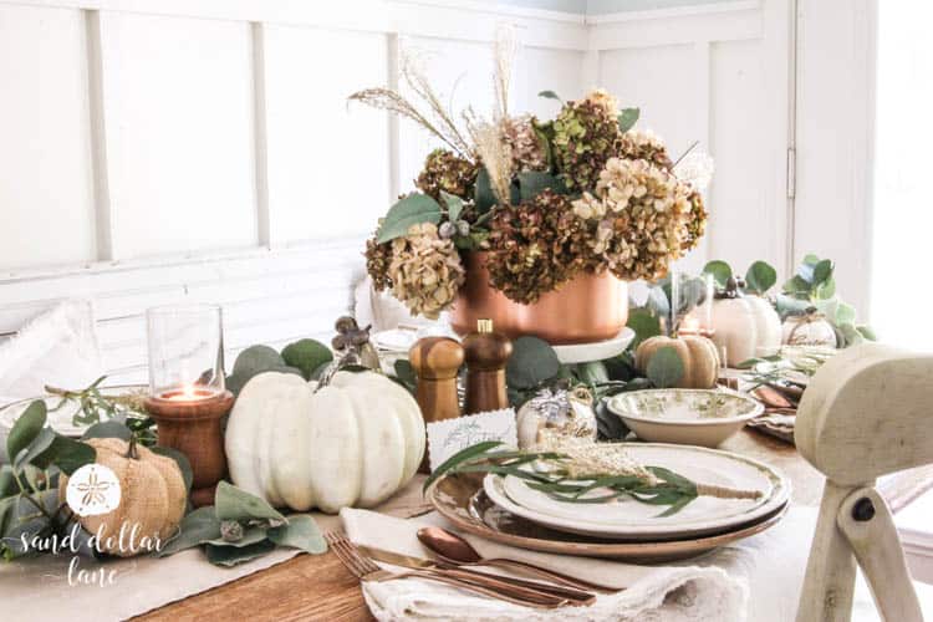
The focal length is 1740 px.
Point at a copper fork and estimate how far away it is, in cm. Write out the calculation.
Position in the image: (438, 576)
Opposite edges: (331, 549), (565, 603)
Size in pixels = √((565 - 331)² + (603 - 549)²) = 240 px
Physical size ≈ 17.3 cm
Depth = focal length × physical size / size in pixels = 1740 × 17.3 / 240 = 125.4 cm
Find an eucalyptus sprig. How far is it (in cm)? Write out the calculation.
Position in the image: (586, 483)
Opposite edges: (437, 468), (755, 498)
Size in pixels = √((755 - 437)² + (498 - 468)²) = 319 px
Physical size ≈ 25.4 cm
Depth = focal length × physical size / size in pixels = 1740 × 25.4 / 319 = 138.5 cm
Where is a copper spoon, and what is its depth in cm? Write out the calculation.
Position in the image: (473, 557)
Opposite edges: (418, 538), (620, 590)
Size in pixels = √((620 - 418)² + (590 - 538)²) = 209 px
Physical size ≈ 15.9 cm
Depth = focal length × physical size / size in pixels = 1740 × 15.9 / 209 = 132.4 cm
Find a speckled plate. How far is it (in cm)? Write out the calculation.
Position in the image: (541, 538)
Opposite edges: (427, 498), (773, 525)
Size in pixels = √((773 - 427)² + (525 - 498)²) = 347 px
Physical size ≈ 26.8 cm
Depth = focal length × physical size / size in pixels = 1740 × 26.8 / 347 = 134.4 cm
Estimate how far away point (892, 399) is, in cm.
86.8
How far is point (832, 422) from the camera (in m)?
0.868
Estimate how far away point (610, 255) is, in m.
1.664
